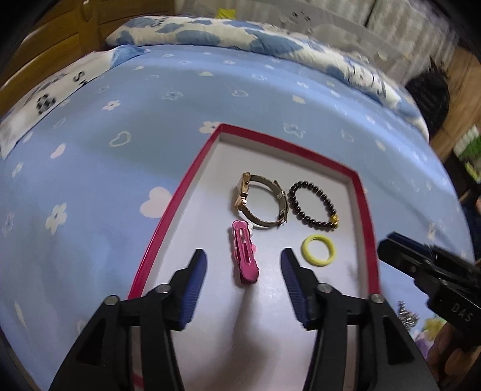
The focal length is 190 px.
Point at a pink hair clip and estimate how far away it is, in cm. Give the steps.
Pixel: (244, 247)
Edges: (234, 253), (255, 250)
Size in pixels = sqrt((255 - 234)^2 + (253 - 250)^2) = 21 px
True size: about 1.8 cm
Depth = focal length * true size / size in pixels = 190 * 1.8 / 21 = 16.3 cm
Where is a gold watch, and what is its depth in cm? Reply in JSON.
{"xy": [243, 188], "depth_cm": 18.2}
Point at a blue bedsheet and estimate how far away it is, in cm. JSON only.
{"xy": [89, 182], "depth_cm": 17.5}
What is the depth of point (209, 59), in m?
0.474
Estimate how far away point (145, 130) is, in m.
0.244
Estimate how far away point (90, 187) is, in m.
0.171
